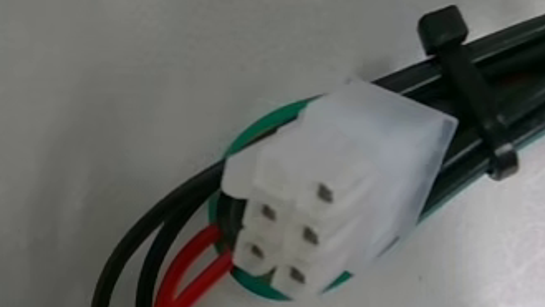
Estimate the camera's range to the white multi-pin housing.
5.3 cm or so.
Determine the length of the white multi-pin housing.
2.4 cm end to end.
